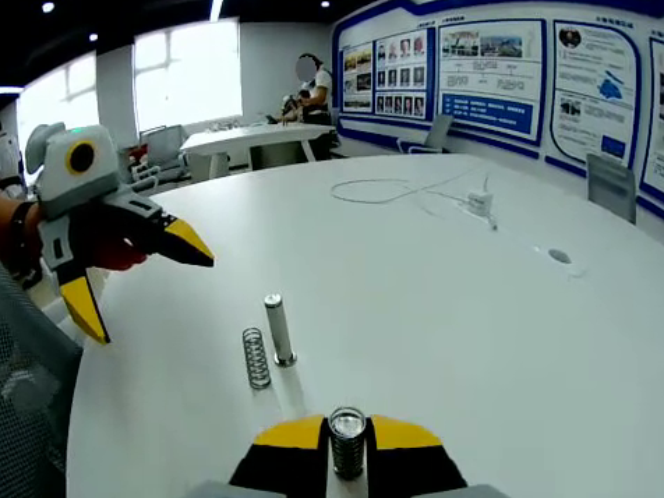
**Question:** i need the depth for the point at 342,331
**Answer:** 23.4 cm

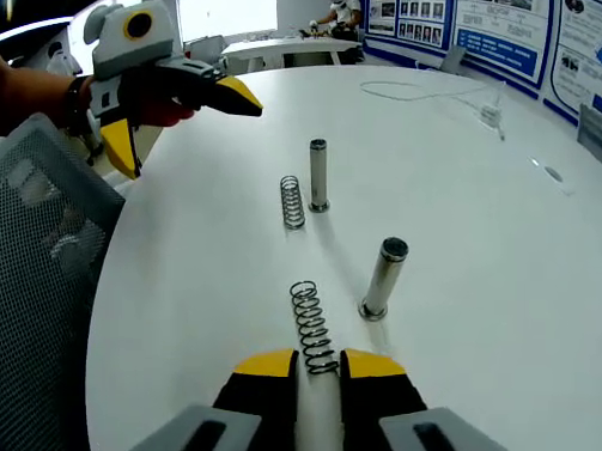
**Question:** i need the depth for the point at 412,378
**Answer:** 10.6 cm

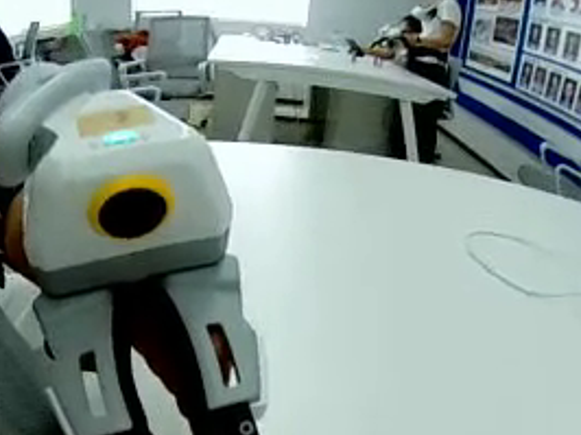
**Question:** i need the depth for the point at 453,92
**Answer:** 226.2 cm

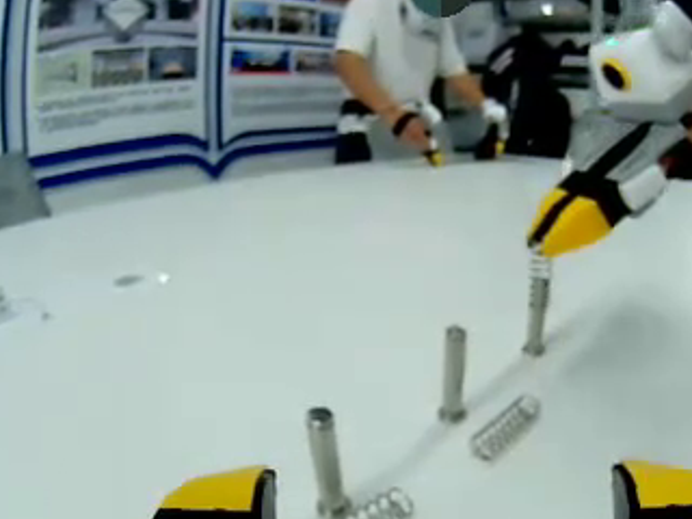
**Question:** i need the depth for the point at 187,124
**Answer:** 215.8 cm

